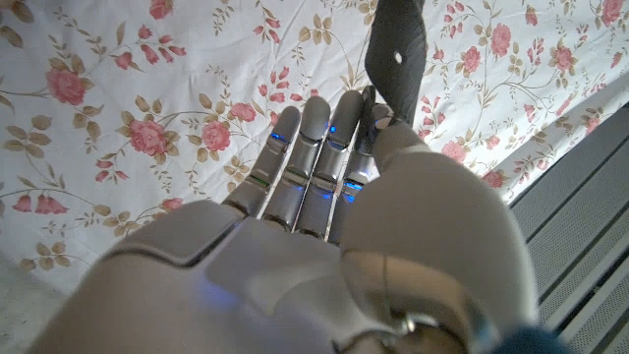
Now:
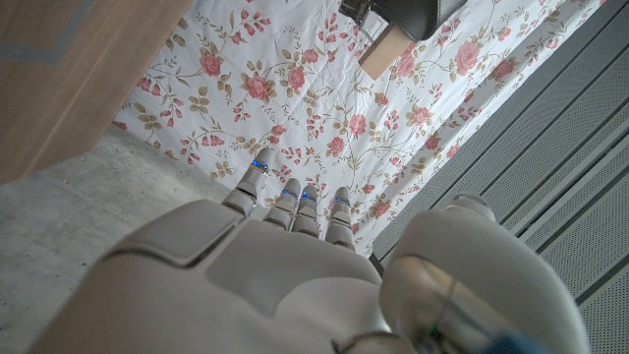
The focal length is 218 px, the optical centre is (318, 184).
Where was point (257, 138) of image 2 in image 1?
[134, 212]
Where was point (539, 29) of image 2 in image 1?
[528, 145]
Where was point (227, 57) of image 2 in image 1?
[101, 83]
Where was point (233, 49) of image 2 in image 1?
[114, 74]
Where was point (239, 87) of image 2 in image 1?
[114, 130]
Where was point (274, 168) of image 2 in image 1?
hidden
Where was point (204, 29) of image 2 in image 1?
[67, 33]
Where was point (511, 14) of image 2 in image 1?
[501, 123]
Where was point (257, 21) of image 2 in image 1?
[164, 46]
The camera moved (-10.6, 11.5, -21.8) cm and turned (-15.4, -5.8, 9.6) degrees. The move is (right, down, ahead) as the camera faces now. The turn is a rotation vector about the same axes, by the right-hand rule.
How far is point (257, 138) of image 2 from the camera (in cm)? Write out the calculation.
Same point in image 1: (134, 212)
Lens distortion: small
Corrected for the turn = (134, 212) rotated by (15.4, 5.8, -9.6) degrees = (173, 179)
Parallax in x = 173 - 257 = -84 px
Pixels from centre = 173 - 318 = -145 px
Depth = (focal length × move right - pixels from centre × move ahead) / parallax = (218 × (-10.6) - (-145) × (-21.8)) / (-84) = (-2310.8 - 3161) / (-84) = -5471.8 / (-84) = 65.1 cm
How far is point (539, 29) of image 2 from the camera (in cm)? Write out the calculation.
Same point in image 1: (528, 145)
Lens distortion: small, but non-square pixels can throw off triangulation
Estimated depth ≈ 71.9 cm
